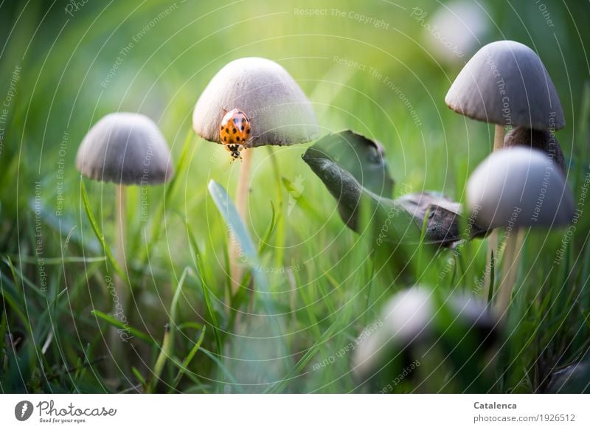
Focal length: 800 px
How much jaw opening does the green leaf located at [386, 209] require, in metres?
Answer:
roughly 0.017 metres
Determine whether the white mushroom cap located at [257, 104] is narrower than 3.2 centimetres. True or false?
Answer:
true
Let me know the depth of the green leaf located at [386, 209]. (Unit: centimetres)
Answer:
roughly 14.7 centimetres
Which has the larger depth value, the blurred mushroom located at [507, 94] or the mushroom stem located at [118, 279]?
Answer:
the mushroom stem
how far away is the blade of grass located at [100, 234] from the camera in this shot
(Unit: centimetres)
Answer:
roughly 15.6 centimetres
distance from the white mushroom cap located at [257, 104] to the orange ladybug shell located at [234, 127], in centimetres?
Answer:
roughly 0.6 centimetres
